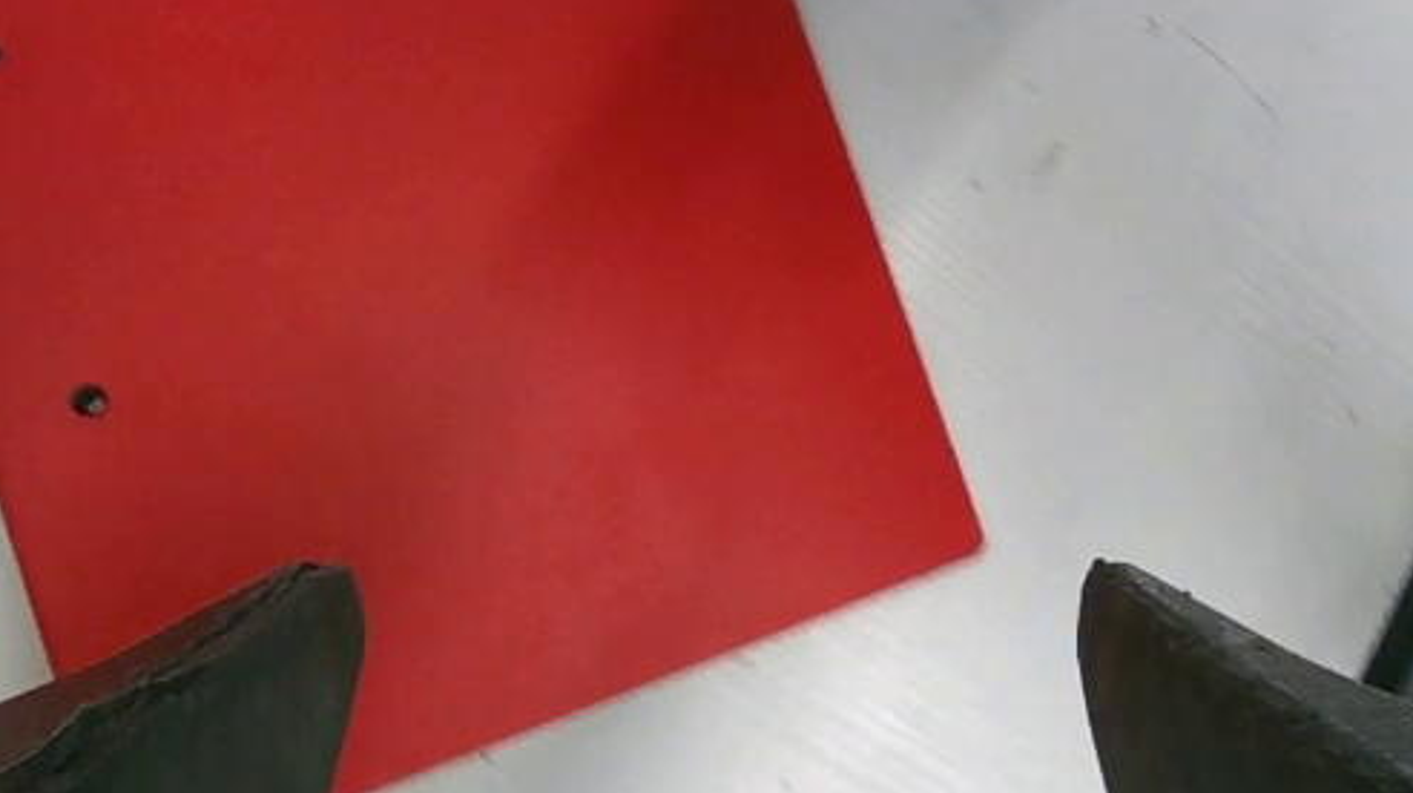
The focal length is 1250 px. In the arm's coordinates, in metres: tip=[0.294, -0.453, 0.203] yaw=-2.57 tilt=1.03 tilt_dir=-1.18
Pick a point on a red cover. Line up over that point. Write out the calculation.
Red cover: at (383, 185)
Spot straight below the gripper: (521, 598)
Error right in the image ≈ -0.039 m
Error up in the image ≈ 0.104 m
Image right, in the arm's axes = (cos(yaw), sin(yaw)) = (cos(-2.57), sin(-2.57)) = (-0.841, -0.541)
Image up, in the arm's axes = (-sin(yaw), cos(yaw)) = (0.541, -0.841)
Move = error right * image right + error up * image up = -0.039 * (-0.841, -0.541) + 0.104 * (0.541, -0.841) = (0.089, -0.066) m
Goal = tip + move = (0.294, -0.453) + (0.089, -0.066) = (0.383, -0.519) m
Distance to move = sqrt(0.089^2 + (-0.066)^2) = 0.111 m
Lined up before the move (within 0.02 m)? 0.111 >= 0.02, so no
